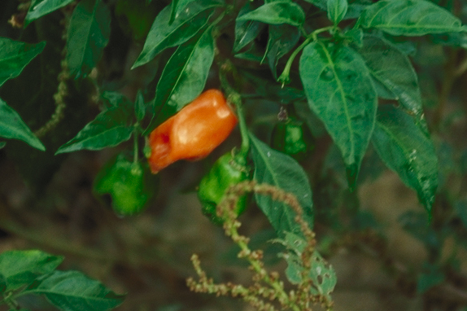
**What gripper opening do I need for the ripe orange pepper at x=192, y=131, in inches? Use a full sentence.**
From the image, the width of the ripe orange pepper at x=192, y=131 is estimated at 1.0 in.

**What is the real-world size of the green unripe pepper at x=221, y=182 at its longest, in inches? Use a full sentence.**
Judging from the image, the green unripe pepper at x=221, y=182 is about 1.4 in long.

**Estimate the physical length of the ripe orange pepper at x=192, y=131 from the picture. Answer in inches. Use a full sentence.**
Measured along its longest side, the ripe orange pepper at x=192, y=131 is about 2.0 in.

